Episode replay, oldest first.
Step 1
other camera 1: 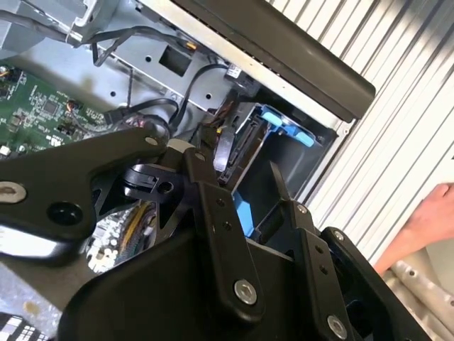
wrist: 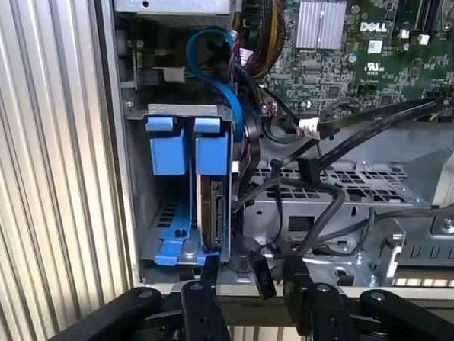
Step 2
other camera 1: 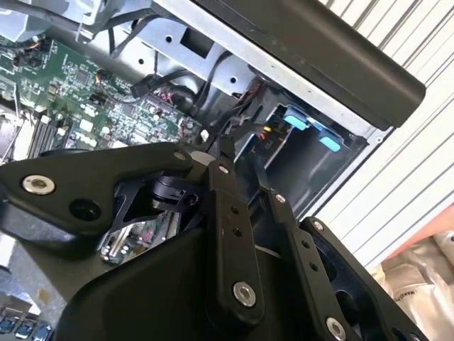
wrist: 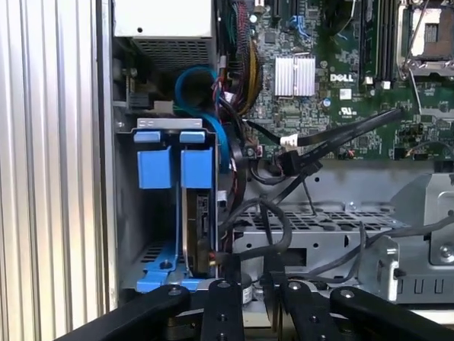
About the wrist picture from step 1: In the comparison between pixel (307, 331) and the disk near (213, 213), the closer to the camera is pixel (307, 331).
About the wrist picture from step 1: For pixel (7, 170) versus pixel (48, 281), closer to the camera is pixel (7, 170).
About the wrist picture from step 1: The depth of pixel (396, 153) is 354 mm.
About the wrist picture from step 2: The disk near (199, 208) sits 214 mm from the camera.
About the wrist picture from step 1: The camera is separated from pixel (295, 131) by 327 mm.
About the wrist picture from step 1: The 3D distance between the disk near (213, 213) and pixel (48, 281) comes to 350 mm.
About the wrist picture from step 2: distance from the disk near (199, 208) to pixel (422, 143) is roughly 280 mm
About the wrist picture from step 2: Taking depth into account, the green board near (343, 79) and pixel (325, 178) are 115 mm apart.
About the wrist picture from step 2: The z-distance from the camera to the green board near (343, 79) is 336 mm.
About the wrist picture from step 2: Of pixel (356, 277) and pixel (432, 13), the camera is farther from pixel (432, 13).
